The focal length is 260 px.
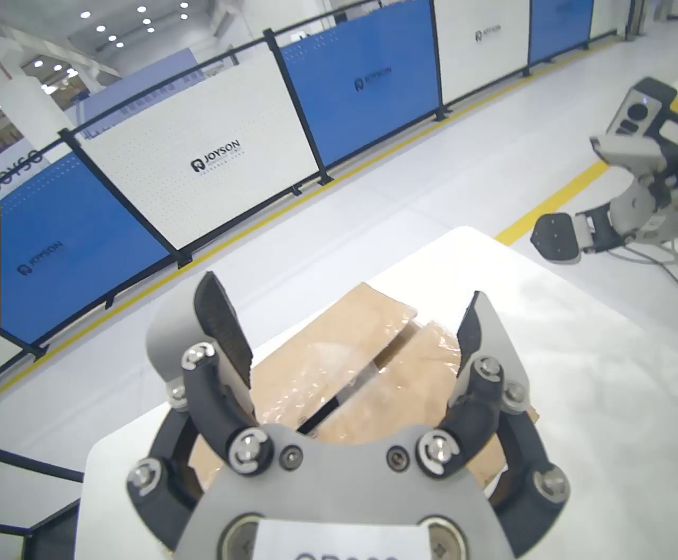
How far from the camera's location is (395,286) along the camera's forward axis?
0.539 metres

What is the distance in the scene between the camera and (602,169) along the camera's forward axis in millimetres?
1448

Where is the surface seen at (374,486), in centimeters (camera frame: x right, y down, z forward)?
(0.6, 4.5, 5.4)

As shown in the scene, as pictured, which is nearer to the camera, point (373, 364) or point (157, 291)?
point (373, 364)

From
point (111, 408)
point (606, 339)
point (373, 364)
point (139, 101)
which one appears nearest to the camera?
point (373, 364)

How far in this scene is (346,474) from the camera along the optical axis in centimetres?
5.6

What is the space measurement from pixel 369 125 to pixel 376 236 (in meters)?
1.370

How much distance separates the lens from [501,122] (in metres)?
2.236

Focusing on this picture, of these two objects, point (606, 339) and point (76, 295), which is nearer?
point (606, 339)

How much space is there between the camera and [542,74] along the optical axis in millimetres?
2784

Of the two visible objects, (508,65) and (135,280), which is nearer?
(135,280)

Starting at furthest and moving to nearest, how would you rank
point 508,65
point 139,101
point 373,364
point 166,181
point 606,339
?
1. point 508,65
2. point 166,181
3. point 139,101
4. point 606,339
5. point 373,364

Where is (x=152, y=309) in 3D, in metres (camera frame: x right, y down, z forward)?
(-1.471, 0.224, 1.868)

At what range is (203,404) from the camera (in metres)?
0.064

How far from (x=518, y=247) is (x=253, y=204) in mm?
2052

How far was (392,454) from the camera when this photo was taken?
61mm

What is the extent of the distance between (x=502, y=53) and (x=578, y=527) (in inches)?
152.08

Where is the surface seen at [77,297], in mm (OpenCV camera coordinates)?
(-2202, 138, 1942)

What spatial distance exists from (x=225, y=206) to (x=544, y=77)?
3821 mm

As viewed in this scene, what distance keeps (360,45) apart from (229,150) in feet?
4.480

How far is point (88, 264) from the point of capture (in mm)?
1872

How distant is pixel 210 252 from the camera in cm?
221.7

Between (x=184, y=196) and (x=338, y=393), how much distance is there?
228.4cm
